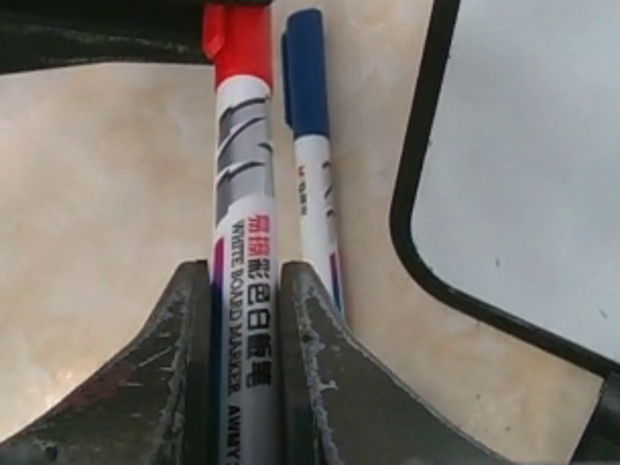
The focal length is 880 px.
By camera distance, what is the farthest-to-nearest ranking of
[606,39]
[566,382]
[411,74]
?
[411,74] > [566,382] > [606,39]

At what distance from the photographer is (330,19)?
27.6 cm

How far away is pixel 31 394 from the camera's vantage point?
0.878ft

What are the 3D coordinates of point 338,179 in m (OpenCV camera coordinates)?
(0.008, -0.016, 0.262)

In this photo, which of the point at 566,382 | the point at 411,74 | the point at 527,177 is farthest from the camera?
the point at 411,74

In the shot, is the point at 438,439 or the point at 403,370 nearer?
the point at 438,439

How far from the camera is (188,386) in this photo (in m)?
0.092

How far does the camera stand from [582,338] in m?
0.209

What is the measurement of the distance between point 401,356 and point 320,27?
0.101 metres

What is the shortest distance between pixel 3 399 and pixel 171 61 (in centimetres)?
14.2

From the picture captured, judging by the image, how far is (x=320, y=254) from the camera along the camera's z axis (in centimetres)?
24.8

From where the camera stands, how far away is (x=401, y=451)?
7.6 cm

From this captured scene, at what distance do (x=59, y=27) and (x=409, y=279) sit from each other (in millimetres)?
126

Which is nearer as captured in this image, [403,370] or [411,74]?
[403,370]

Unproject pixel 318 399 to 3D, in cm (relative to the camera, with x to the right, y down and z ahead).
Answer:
(0.1, 1.6, 8.9)

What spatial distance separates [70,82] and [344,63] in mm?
95

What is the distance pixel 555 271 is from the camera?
0.204 m

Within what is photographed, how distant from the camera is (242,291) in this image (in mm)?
126

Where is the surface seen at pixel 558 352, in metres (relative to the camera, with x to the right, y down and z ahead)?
(0.059, 0.028, 0.214)

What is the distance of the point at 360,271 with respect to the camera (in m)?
0.252

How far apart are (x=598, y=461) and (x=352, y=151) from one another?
109 mm

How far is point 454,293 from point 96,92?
0.466ft

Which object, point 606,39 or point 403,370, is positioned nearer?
point 606,39
